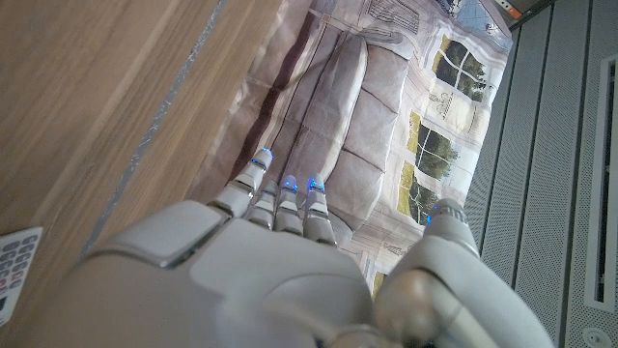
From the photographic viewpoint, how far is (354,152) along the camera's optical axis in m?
0.578

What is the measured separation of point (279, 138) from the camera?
0.550 meters

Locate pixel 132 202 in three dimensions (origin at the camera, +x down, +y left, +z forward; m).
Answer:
(0.028, 0.259, 0.308)

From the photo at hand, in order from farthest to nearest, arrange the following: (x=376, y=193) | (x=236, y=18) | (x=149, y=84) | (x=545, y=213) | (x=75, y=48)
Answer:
(x=545, y=213) > (x=376, y=193) > (x=236, y=18) > (x=149, y=84) > (x=75, y=48)

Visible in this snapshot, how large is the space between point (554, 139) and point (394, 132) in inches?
49.96

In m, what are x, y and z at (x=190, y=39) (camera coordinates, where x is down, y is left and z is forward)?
(-0.172, 0.160, 0.281)

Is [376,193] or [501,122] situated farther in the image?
[501,122]

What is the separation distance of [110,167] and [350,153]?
18.46 inches

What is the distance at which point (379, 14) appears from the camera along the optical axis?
73.6 cm

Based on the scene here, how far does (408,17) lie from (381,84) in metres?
0.315

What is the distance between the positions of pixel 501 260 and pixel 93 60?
5.505 ft

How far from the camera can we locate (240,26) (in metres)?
0.420

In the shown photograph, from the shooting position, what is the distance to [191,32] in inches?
10.92

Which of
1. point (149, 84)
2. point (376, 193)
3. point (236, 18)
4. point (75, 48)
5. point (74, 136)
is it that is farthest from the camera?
point (376, 193)

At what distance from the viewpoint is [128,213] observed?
0.311m

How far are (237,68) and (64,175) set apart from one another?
39.2 cm

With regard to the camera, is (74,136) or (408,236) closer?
(74,136)

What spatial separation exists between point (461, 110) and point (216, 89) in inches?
32.94

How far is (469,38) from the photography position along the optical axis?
0.837 m

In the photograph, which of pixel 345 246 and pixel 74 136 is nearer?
pixel 74 136

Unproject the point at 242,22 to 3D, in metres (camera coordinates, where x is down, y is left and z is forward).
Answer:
(-0.290, 0.139, 0.425)

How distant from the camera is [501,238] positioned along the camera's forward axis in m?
1.242

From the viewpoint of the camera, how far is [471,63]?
32.79 inches
